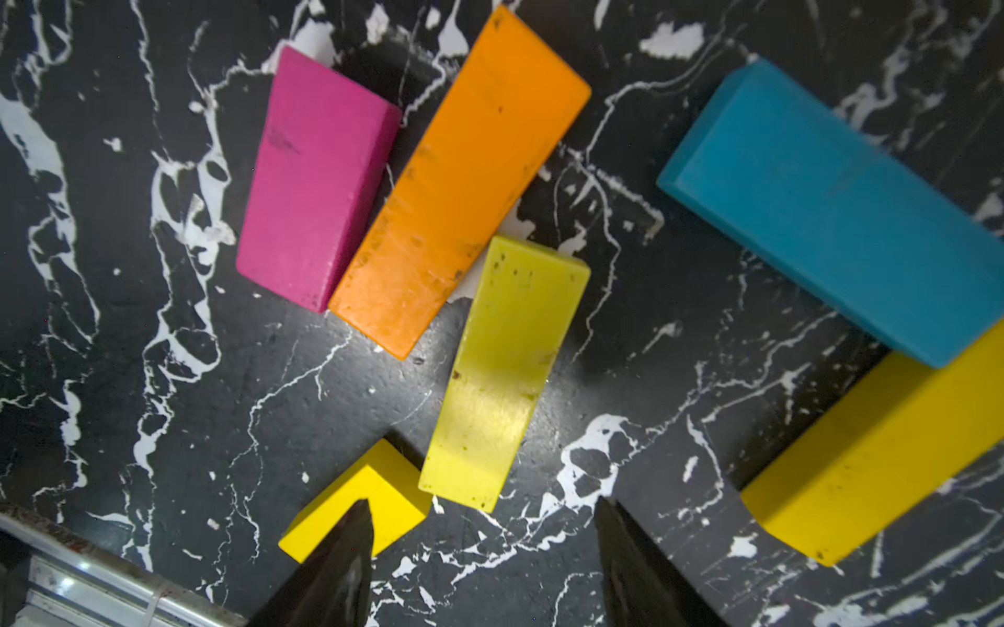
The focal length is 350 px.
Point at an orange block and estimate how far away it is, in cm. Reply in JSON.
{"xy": [517, 96], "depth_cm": 8.6}
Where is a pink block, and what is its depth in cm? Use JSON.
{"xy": [329, 134], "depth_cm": 9.1}
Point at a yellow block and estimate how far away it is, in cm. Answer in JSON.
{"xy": [531, 286], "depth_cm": 9.5}
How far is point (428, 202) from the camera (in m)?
0.096
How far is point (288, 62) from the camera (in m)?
0.087
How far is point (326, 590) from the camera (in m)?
0.062
